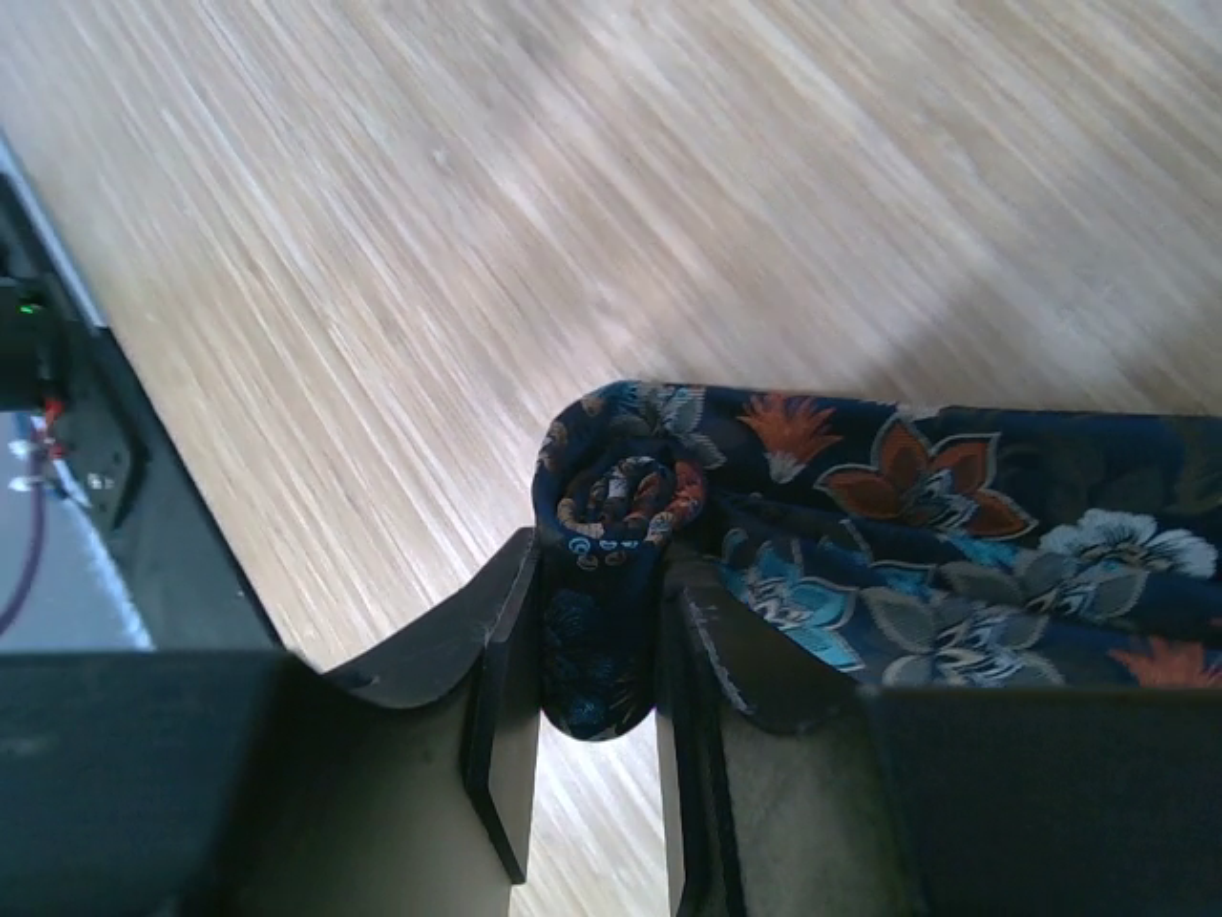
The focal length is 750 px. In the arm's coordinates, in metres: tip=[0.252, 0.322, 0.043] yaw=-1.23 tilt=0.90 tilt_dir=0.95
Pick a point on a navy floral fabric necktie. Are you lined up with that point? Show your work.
Navy floral fabric necktie: pixel (951, 545)
Going straight down, the gripper lands at: (678, 517)
Offset right in the picture ≈ 0.061 m
Offset up in the picture ≈ 0.006 m, ignoring height (the point only appears below the landing spot because of the viewpoint)
Picture right, in the arm's axes = (cos(yaw), sin(yaw)) = (cos(-1.23), sin(-1.23)) = (0.334, -0.942)
Picture up, in the arm's axes = (-sin(yaw), cos(yaw)) = (0.942, 0.334)
Move = offset right × picture right + offset up × picture up = 0.061 × (0.334, -0.942) + 0.006 × (0.942, 0.334) = (0.026, -0.055) m
Target = tip + move = (0.252, 0.322) + (0.026, -0.055) = (0.278, 0.267) m
Distance to move = √(0.026² + (-0.055)²) = 0.061 m
Lined up (within 0.02 m)? 0.061 ≥ 0.02, so no
